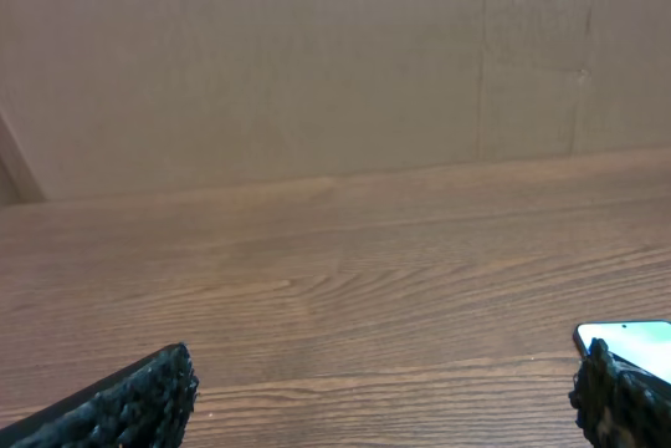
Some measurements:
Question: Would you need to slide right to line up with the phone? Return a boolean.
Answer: True

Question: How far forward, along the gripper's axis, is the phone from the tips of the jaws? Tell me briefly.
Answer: 15.2 cm forward.

